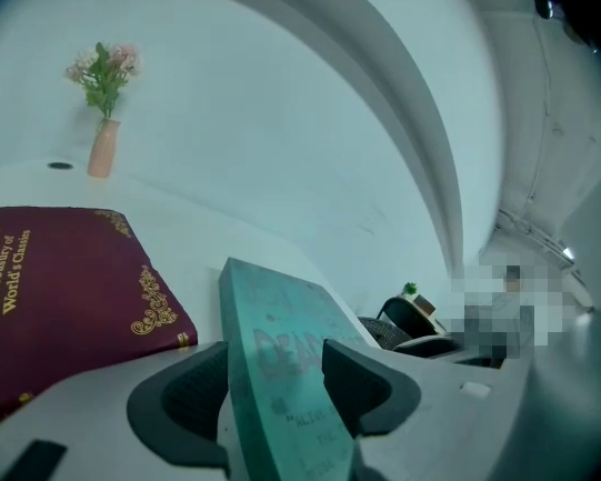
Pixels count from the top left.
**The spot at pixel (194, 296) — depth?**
about 6.4 inches

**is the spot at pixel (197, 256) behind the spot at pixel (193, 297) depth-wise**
yes

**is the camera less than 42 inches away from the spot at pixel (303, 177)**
yes

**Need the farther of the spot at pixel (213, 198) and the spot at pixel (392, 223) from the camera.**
the spot at pixel (392, 223)

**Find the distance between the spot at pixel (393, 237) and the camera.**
about 36.2 inches

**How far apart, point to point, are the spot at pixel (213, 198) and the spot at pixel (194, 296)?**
about 14.2 inches

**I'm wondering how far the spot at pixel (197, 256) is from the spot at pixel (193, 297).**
about 3.4 inches

